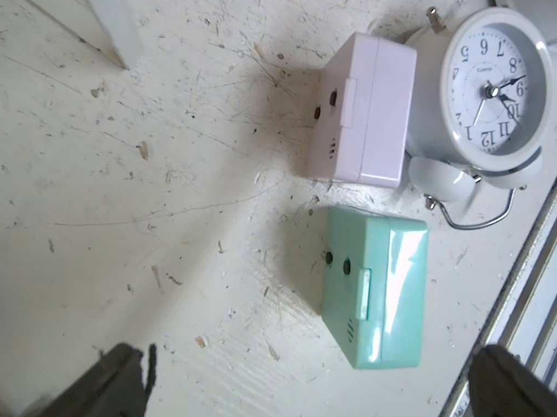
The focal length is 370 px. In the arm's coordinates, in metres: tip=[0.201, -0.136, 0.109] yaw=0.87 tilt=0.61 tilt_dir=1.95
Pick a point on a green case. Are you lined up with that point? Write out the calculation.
Green case: pixel (378, 246)
Going straight down, the gripper lands at: (247, 272)
Offset right in the picture: about 0.047 m
Offset up in the picture: about 0.019 m
Picture right, in the arm's axes = (cos(yaw), sin(yaw)) = (cos(0.87), sin(0.87)) = (0.645, 0.764)
Picture up, in the arm's axes = (-sin(yaw), cos(yaw)) = (-0.764, 0.645)
Move = offset right * picture right + offset up * picture up = 0.047 * (0.645, 0.764) + 0.019 * (-0.764, 0.645) = (0.016, 0.048) m
Target = tip + move = (0.201, -0.136) + (0.016, 0.048) = (0.217, -0.088) m
Length of the move = sqrt(0.016^2 + 0.048^2) = 0.051 m
Lined up (within 0.02 m)? 0.051 >= 0.02, so no
